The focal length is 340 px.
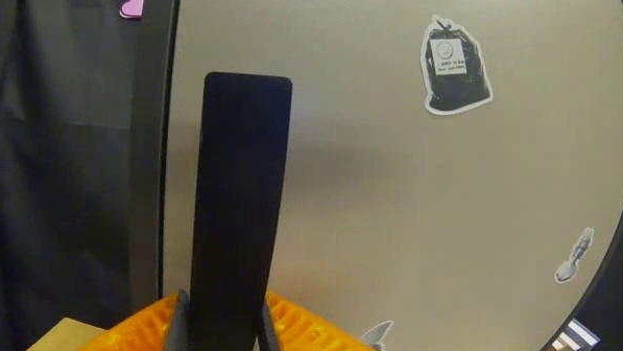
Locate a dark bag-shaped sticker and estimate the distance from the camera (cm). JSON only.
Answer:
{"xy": [455, 67], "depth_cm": 14.6}

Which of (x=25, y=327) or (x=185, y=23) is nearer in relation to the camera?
(x=185, y=23)

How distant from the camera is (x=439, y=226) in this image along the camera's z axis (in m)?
0.163

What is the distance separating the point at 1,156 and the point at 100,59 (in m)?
0.437

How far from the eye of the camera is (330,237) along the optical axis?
0.155 metres

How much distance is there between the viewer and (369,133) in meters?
0.147

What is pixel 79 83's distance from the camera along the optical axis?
0.726m

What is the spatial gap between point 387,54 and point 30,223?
0.997 metres

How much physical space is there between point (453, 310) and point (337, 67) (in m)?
0.169

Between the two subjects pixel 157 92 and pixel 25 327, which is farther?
pixel 25 327

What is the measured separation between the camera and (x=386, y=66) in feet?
0.464

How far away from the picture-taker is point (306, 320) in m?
0.117

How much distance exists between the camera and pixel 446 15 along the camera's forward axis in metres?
0.140

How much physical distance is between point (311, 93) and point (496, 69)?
0.327 feet

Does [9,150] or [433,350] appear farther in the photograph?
[9,150]

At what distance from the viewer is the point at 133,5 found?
77.5 cm

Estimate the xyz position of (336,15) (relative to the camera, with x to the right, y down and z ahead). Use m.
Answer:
(0.014, -0.078, 0.134)

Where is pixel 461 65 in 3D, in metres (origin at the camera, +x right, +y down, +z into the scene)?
(0.075, -0.057, 0.146)
